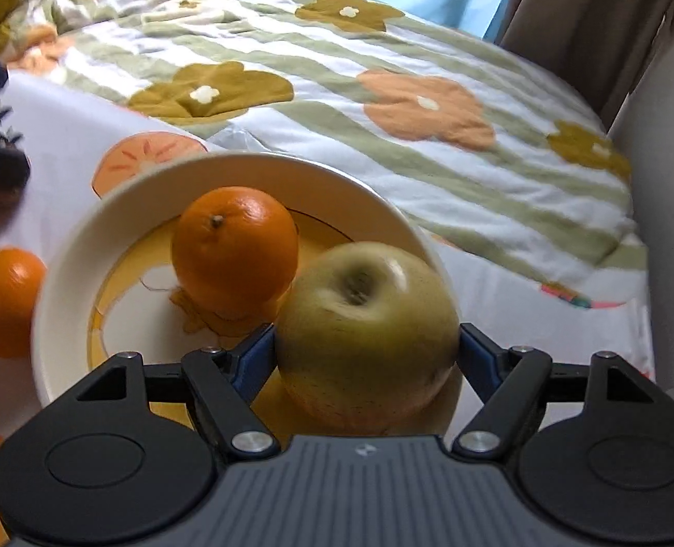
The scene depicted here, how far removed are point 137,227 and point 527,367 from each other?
0.198 m

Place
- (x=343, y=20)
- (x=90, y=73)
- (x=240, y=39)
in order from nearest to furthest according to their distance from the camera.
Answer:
(x=90, y=73) → (x=240, y=39) → (x=343, y=20)

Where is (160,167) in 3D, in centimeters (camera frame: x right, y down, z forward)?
(-10.0, -5.7, 19.4)

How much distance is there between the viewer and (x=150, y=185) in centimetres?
19.2

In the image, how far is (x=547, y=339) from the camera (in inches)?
8.27

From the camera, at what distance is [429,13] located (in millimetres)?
1154

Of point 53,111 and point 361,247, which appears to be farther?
point 53,111

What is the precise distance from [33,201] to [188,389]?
0.228 metres

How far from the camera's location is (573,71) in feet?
3.195

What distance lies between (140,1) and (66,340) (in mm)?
1095

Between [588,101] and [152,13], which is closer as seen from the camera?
[152,13]

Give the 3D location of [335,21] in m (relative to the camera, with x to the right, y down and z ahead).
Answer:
(-0.014, -0.643, 0.840)

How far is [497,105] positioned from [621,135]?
1.920ft

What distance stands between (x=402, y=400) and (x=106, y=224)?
0.168 meters

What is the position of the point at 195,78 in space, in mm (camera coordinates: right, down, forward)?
(-275, -361, 628)

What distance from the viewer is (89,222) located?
16.8 cm

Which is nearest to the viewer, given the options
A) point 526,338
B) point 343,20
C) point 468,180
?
point 526,338

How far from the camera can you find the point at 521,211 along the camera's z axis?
0.539 metres

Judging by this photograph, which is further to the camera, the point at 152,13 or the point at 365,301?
the point at 152,13

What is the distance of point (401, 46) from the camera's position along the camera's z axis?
2.611 feet

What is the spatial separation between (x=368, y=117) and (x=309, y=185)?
0.451 m

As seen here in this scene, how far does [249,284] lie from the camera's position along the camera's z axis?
0.531ft

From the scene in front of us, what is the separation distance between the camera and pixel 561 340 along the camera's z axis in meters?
0.209
